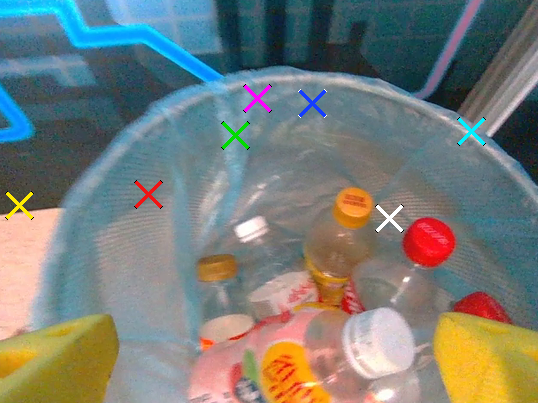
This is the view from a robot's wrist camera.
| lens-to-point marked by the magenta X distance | 9 inches. |
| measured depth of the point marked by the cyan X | 8 inches. |
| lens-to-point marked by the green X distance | 9 inches. |
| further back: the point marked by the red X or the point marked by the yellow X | The point marked by the yellow X. |
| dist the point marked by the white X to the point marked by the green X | 6 inches. |
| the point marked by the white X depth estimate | 11 inches. |
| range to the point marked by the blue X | 9 inches. |
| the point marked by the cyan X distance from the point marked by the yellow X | 22 inches. |
